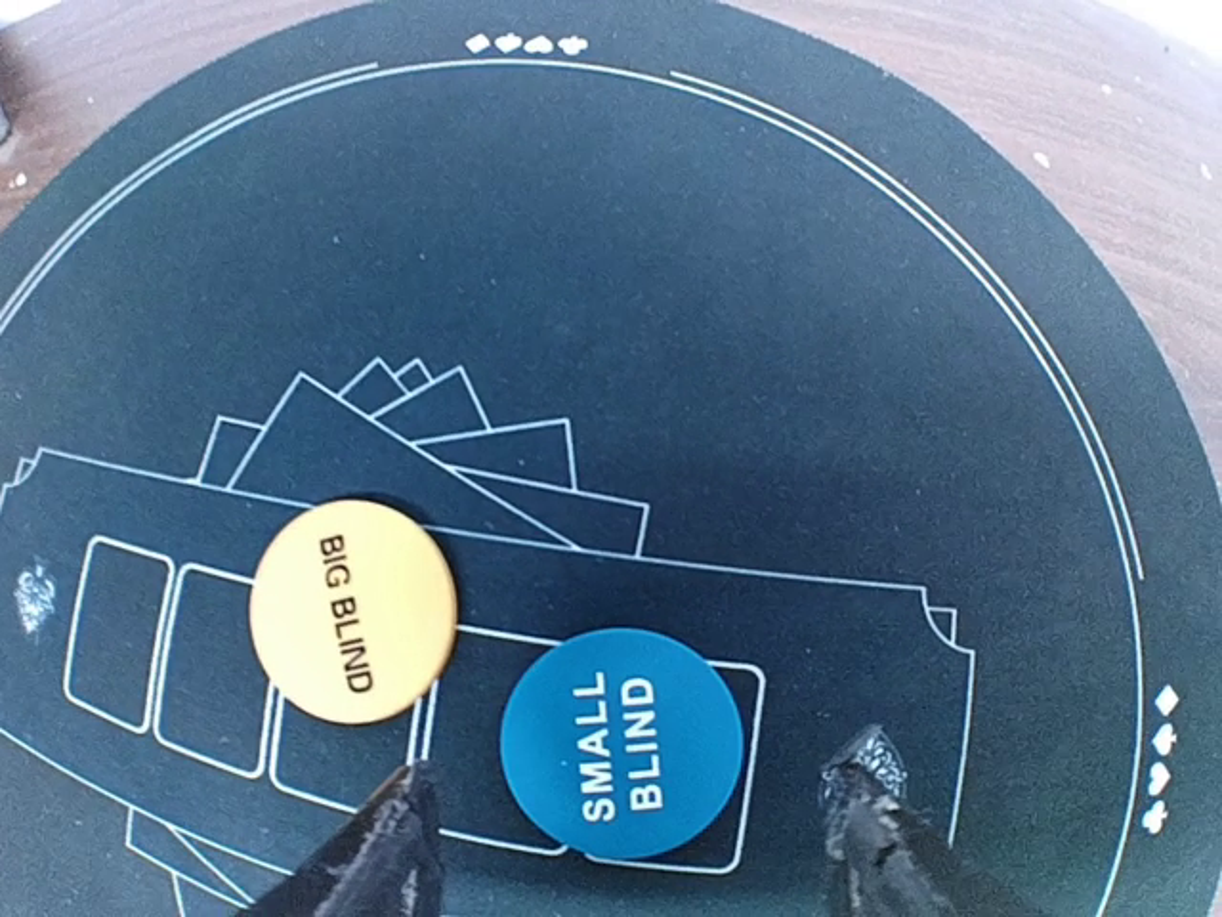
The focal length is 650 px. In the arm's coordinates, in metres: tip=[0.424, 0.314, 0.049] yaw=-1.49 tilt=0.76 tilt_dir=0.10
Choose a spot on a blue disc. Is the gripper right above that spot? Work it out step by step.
Blue disc: pixel (621, 726)
Where the gripper would land: (633, 775)
Offset right in the picture ≈ -0.002 m
Offset up in the picture ≈ 0.010 m
Picture right, in the arm's axes = (cos(yaw), sin(yaw)) = (cos(-1.49), sin(-1.49)) = (0.081, -0.997)
Picture up, in the arm's axes = (-sin(yaw), cos(yaw)) = (0.997, 0.081)
Move = offset right * picture right + offset up * picture up = -0.002 * (0.081, -0.997) + 0.010 * (0.997, 0.081) = (0.010, 0.003) m
Target = tip + move = (0.424, 0.314) + (0.010, 0.003) = (0.434, 0.317) m
Distance to move = sqrt(0.010^2 + 0.003^2) = 0.010 m
Lined up (within 0.02 m)? 0.010 < 0.02, so yes
